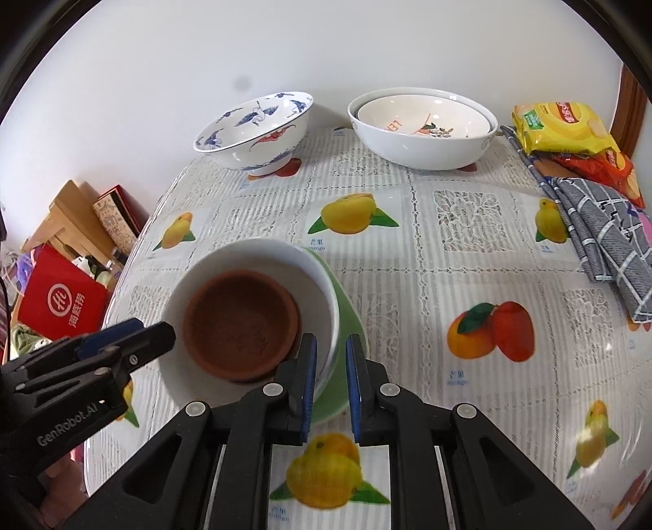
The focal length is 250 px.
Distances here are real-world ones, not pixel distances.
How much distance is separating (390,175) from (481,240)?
0.444 feet

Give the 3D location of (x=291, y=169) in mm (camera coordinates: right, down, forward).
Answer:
(-55, -151, 326)

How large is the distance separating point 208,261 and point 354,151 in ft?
0.862

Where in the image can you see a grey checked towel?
(607, 245)

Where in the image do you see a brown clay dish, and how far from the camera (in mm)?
(241,324), 155 mm

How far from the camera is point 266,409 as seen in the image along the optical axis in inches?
2.67

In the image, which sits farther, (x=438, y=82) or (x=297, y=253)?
(x=438, y=82)

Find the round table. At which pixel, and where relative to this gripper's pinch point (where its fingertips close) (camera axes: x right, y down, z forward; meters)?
(448, 253), offset (0.107, -0.059, 0.083)

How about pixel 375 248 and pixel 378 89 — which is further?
pixel 378 89

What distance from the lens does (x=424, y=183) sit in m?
0.255

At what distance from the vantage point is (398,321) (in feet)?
0.622

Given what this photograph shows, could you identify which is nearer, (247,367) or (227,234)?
(247,367)

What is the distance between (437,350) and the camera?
0.172 meters

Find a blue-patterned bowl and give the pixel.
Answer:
(255, 131)

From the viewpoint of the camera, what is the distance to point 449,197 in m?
0.241

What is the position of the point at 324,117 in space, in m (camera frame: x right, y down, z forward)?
(-0.011, -0.279, 0.373)

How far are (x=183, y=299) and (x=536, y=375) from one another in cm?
27.7

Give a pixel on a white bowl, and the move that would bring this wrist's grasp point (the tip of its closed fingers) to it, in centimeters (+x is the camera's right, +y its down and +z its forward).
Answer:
(249,255), offset (-5.7, -5.2, 3.6)

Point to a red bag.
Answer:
[61,302]

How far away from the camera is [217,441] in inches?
2.44

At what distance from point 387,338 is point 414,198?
151 mm

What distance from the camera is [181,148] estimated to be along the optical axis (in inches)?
16.59

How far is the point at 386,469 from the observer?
0.134 metres
